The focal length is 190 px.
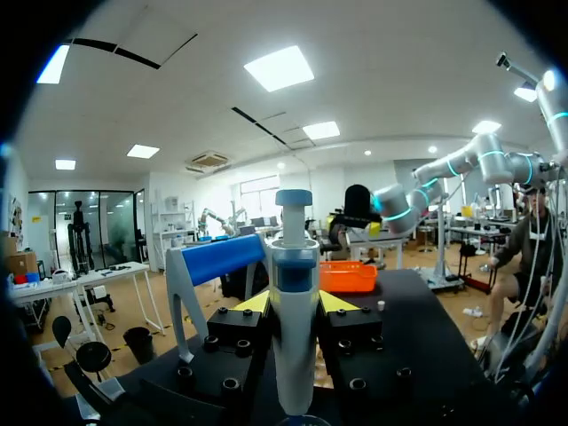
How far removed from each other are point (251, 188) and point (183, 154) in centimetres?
295.5

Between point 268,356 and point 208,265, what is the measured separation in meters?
0.250

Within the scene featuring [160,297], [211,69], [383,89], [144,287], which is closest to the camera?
[211,69]

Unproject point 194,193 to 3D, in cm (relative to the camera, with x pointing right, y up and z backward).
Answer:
(-293.2, 87.4, -505.3)

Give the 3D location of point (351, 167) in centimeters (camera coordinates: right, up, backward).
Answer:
(175.5, 163.7, -526.4)

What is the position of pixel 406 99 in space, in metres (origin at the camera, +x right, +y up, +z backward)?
(1.690, 1.832, -1.995)

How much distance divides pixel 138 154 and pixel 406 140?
221.75 inches

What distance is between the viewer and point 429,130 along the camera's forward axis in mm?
2842

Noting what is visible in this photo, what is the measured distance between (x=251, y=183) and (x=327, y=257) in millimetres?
3945

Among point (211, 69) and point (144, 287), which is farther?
point (144, 287)

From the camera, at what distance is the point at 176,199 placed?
4131mm

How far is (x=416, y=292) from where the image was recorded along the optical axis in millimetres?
554

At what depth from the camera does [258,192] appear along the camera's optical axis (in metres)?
6.127

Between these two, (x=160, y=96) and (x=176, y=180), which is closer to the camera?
(x=160, y=96)

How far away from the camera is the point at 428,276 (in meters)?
2.027

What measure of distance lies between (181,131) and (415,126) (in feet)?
14.157

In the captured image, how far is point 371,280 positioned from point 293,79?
2107 millimetres

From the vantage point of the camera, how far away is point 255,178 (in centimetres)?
607.2

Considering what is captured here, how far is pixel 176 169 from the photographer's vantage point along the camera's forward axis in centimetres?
419.0

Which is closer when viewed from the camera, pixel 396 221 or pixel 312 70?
pixel 396 221

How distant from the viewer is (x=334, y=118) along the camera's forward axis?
9.156 feet

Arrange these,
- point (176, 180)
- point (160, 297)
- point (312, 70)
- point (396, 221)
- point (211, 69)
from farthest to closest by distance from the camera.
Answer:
1. point (176, 180)
2. point (160, 297)
3. point (312, 70)
4. point (211, 69)
5. point (396, 221)

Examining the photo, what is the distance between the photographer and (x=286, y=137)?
3.450m
